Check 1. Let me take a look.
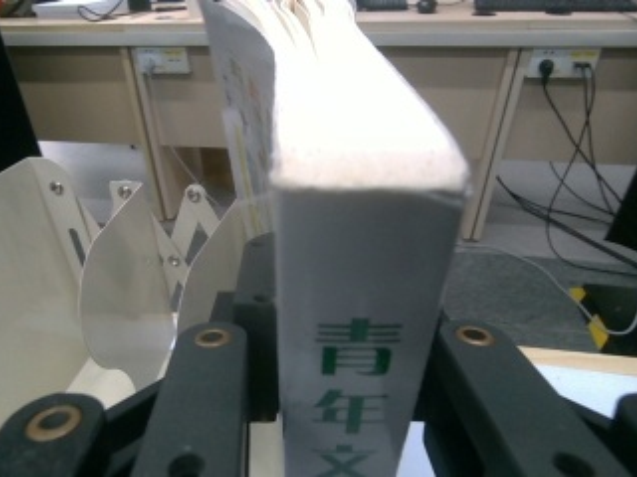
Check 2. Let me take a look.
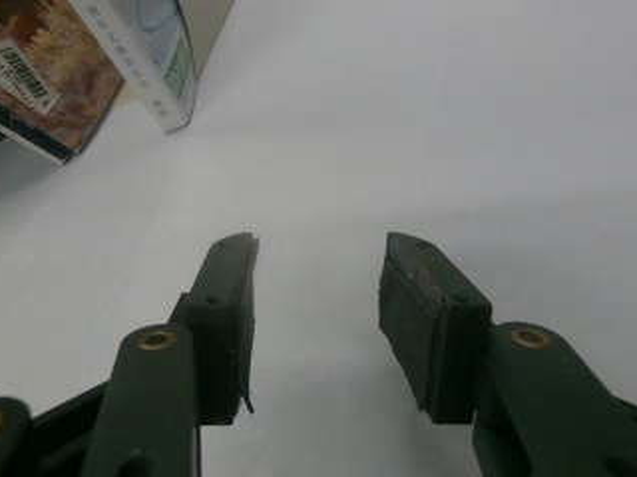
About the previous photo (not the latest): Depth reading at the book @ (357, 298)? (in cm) 5.7 centimeters.
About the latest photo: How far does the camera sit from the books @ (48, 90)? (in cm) 24.5 centimeters.
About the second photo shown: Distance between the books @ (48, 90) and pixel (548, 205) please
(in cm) 26.7 centimeters.
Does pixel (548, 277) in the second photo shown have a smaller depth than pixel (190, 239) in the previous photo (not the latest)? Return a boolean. True
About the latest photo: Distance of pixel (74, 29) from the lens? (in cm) 25.5 centimeters.
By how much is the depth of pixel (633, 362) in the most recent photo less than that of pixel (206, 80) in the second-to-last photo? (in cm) 127.9 centimeters.
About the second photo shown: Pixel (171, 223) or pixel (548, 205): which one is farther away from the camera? Pixel (171, 223).
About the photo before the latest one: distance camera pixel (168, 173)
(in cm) 162.9 centimeters.
